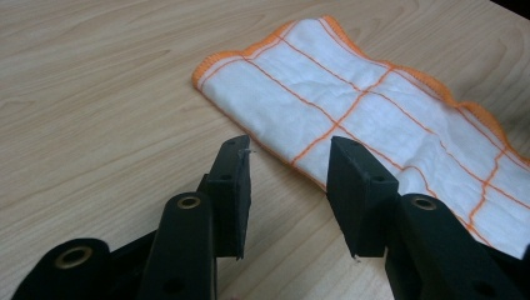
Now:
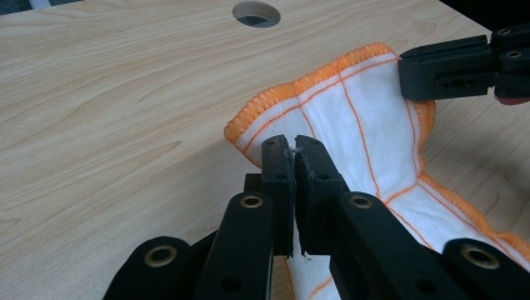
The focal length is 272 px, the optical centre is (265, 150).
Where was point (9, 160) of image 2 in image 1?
[16, 63]
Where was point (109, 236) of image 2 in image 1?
[113, 113]
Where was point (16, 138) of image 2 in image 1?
[20, 47]
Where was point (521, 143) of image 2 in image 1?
[464, 53]
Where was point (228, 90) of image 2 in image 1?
[208, 15]
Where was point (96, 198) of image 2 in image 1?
[99, 88]
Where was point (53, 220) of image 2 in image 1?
[63, 103]
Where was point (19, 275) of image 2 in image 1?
[40, 138]
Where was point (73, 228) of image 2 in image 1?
[81, 108]
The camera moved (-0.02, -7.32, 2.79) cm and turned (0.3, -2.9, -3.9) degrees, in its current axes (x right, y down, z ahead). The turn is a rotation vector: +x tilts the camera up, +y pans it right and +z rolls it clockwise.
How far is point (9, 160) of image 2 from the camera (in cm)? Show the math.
Match in image 1: (16, 63)
Lens distortion: small
Corrected for the turn = (16, 63) rotated by (-0.3, 2.9, 3.9) degrees = (47, 53)
Disparity in y = 53 − 160 = -107 px
Pixels from centre = 53 − 150 = -97 px
Depth = (focal length × move down − pixels from centre × move ahead) ÷ disparity = (272 × (-7.32) − (-97) × 2.79) ÷ (-107) = (-1991.04 − (-270.63)) ÷ (-107) = -1720.41 ÷ (-107) = 16.1 cm
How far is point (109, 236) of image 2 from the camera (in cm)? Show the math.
Match in image 1: (113, 113)
Lens distortion: small
Corrected for the turn = (113, 113) rotated by (-0.3, 2.9, 3.9) degrees = (133, 106)
Disparity in y = 106 − 236 = -130 px
Pixels from centre = 106 − 150 = -44 px
Depth = (focal length × move down − pixels from centre × move ahead) ÷ disparity = (272 × (-7.32) − (-44) × 2.79) ÷ (-130) = (-1991.04 − (-122.76)) ÷ (-130) = -1868.28 ÷ (-130) = 14.4 cm
